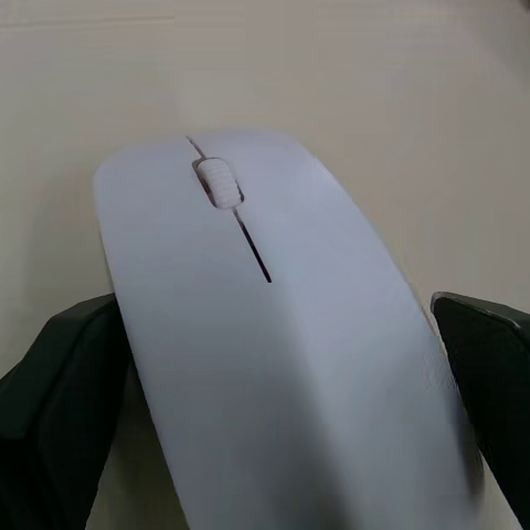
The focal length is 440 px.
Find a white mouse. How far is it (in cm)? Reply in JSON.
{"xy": [295, 375], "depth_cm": 7.3}
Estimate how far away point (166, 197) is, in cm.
9.5
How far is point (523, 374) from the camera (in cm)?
7.2
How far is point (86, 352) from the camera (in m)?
0.075
